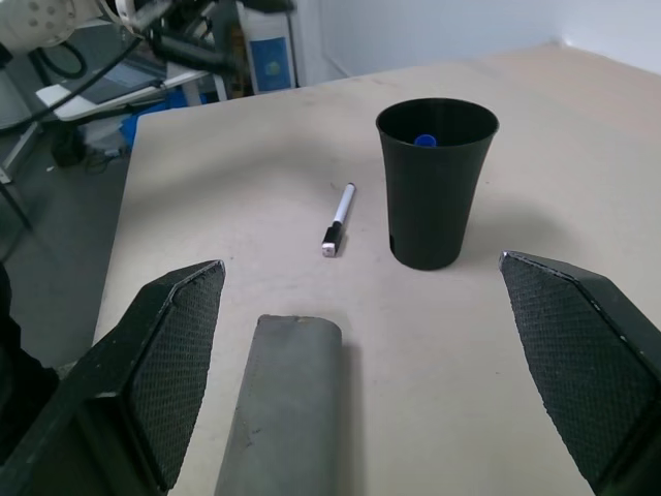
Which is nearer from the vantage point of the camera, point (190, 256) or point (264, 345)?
point (264, 345)

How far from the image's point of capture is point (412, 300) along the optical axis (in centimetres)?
30.5

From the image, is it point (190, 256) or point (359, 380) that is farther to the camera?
point (190, 256)

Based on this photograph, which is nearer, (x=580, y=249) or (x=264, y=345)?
(x=264, y=345)

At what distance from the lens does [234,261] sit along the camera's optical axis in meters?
0.36

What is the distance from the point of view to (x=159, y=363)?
65mm

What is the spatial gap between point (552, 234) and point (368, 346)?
0.20 meters

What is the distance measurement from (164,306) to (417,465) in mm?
193

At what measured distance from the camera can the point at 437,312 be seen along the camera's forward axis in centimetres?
29.4

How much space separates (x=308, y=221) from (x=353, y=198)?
55mm

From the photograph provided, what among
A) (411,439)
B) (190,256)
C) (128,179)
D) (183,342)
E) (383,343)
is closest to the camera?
(183,342)

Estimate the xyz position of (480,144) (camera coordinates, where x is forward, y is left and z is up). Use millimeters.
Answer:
(257, -99, 64)

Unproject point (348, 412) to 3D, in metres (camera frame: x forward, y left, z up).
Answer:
(0.236, -0.014, -0.096)

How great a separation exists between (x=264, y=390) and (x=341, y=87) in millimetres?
584

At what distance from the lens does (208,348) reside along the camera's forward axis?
9.0 cm

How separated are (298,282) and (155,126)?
1.460 ft

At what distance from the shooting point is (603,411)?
0.213 ft

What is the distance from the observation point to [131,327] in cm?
6.5

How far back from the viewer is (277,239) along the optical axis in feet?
1.24

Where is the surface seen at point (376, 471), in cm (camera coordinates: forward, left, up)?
(21.2, -2.7, -11.8)

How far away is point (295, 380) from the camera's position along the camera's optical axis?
23.4 centimetres

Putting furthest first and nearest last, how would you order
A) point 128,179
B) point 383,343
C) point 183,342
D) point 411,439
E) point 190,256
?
point 128,179 → point 190,256 → point 383,343 → point 411,439 → point 183,342

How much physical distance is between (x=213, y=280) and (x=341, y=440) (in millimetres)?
166
